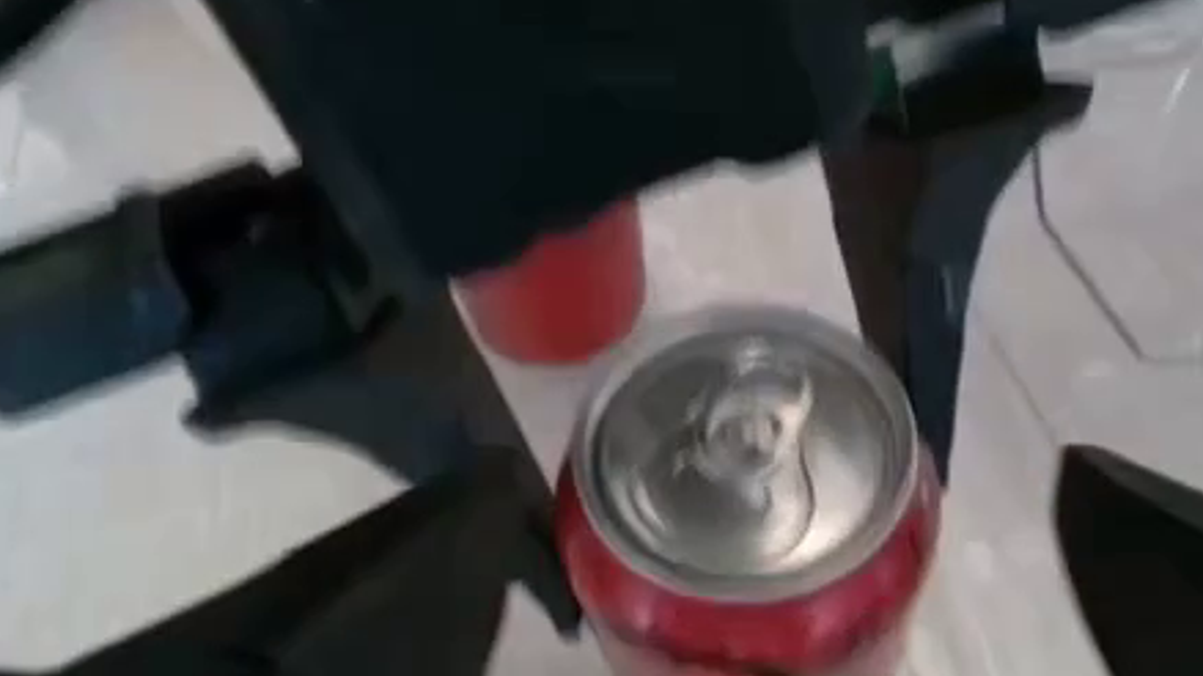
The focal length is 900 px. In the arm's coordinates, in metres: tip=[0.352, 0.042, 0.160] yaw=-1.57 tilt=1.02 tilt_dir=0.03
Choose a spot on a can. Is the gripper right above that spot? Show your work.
Can: at (748, 496)
Going straight down, the gripper lands at: (800, 579)
Error right in the image: about -0.007 m
Error up in the image: about 0.013 m
Image right, in the arm's axes = (cos(yaw), sin(yaw)) = (cos(-1.57), sin(-1.57)) = (0.001, -1.000)
Image up, in the arm's axes = (-sin(yaw), cos(yaw)) = (1.000, 0.001)
Move = error right * image right + error up * image up = -0.007 * (0.001, -1.000) + 0.013 * (1.000, 0.001) = (0.013, 0.007) m
Goal = tip + move = (0.352, 0.042) + (0.013, 0.007) = (0.365, 0.049) m
Length of the move = sqrt(0.013^2 + 0.007^2) = 0.015 m
Lined up (within 0.02 m)? 0.015 < 0.02, so yes
